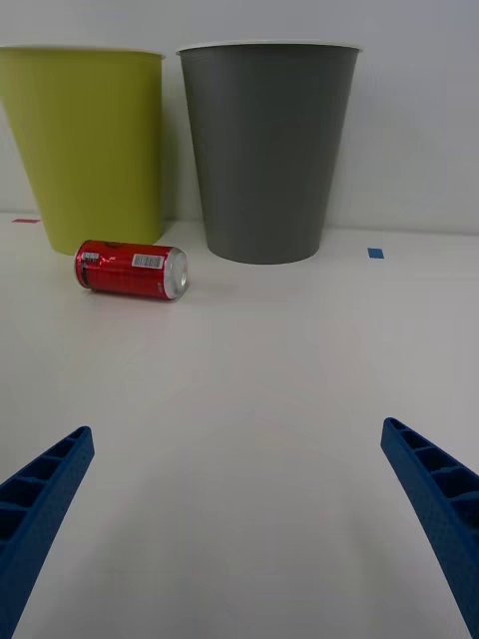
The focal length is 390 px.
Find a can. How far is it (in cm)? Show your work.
Location: (132, 269)
Edge pixels: (75, 264), (187, 276)
Apparent size = √((187 - 75)² + (276 - 264)²) = 113 px
Physical size ≈ 11.3 cm
Depth = focal length · physical size / apparent size = 390 · 11.3 / 113 = 39.0 cm
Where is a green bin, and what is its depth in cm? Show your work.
Location: (91, 150)
Edge pixels: (19, 151), (162, 151)
Apparent size = 162 - 19 = 143 px
Physical size ≈ 17.1 cm
Depth = focal length · physical size / apparent size = 390 · 17.1 / 143 = 46.6 cm
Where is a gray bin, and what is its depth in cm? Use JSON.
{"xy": [267, 150], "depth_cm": 41.3}
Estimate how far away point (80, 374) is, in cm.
29.8
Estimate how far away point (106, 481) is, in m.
0.22
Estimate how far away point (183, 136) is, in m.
0.57
